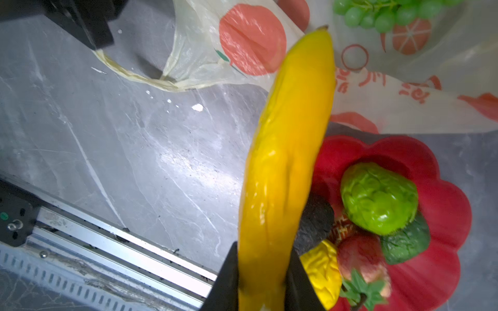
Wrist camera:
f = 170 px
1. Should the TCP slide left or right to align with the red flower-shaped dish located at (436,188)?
right
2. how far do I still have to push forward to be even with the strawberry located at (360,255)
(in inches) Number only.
1.8
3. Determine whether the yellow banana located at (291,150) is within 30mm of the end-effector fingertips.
nope
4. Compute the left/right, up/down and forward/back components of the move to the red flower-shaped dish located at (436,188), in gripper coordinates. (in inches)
right: 7.8, down: 1.4, forward: 3.6
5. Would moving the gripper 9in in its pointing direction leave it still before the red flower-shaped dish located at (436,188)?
nope
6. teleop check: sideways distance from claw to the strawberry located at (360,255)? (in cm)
right: 9.8
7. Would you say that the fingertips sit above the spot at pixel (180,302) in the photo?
yep
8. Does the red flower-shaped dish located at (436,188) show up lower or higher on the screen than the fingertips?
higher
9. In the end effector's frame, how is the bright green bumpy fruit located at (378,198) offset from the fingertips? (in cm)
right: 11.6, down: 2.6, forward: 6.9
